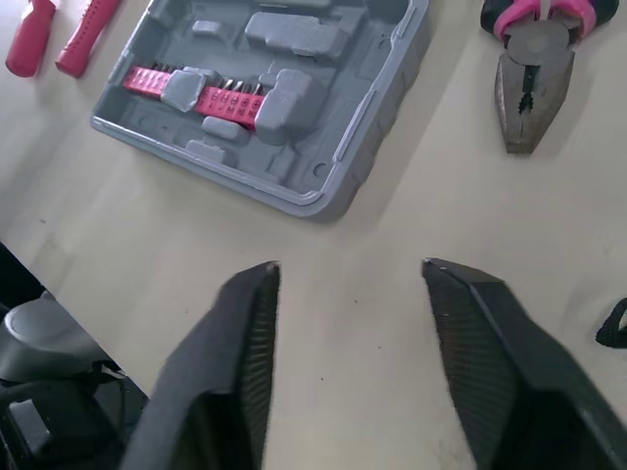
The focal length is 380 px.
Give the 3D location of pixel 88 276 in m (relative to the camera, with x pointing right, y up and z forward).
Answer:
(-0.149, -0.027, 0.248)

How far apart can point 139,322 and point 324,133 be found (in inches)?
5.78

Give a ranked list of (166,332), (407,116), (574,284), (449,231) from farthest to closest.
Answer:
(166,332), (407,116), (449,231), (574,284)

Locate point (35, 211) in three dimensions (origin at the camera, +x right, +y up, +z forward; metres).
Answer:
(-0.219, 0.018, 0.295)

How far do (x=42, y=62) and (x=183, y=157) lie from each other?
10.74 inches

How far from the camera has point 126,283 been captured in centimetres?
23.1

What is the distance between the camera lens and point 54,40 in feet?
1.197

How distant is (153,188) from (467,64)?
193mm

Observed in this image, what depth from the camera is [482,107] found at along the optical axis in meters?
0.167

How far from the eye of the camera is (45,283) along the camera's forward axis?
0.874 feet

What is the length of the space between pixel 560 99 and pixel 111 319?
0.832 feet

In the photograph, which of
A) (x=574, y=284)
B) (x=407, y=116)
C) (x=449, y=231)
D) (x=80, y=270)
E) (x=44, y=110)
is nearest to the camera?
(x=574, y=284)

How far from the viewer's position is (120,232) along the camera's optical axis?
0.808ft

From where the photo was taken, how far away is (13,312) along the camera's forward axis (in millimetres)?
278

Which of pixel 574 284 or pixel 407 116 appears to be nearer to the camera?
pixel 574 284

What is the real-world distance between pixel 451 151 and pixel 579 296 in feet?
0.243

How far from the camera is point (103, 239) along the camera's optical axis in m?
0.252

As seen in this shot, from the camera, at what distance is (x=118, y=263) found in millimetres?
238

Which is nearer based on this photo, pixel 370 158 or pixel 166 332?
pixel 370 158

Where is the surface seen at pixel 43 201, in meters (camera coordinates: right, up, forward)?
(-0.213, 0.026, 0.295)

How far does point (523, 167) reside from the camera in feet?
0.500

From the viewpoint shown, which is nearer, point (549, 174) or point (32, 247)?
point (549, 174)

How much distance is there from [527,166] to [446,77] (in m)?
0.057
